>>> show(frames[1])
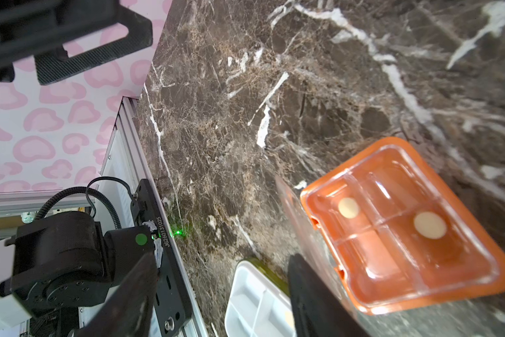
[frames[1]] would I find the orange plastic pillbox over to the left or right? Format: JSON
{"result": "right"}
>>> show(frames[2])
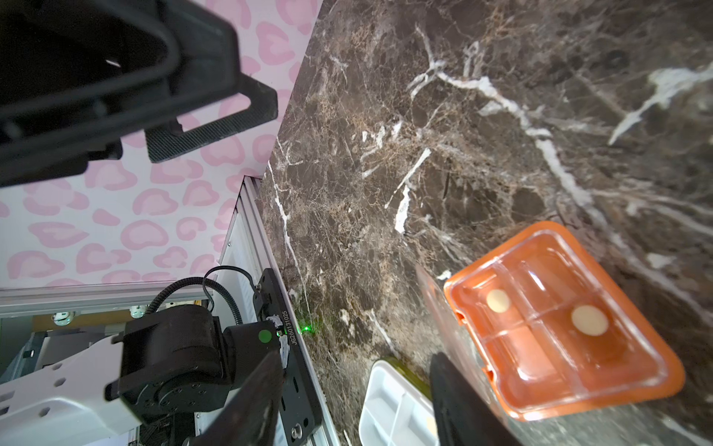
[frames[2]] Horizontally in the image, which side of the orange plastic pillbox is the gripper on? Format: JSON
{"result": "left"}
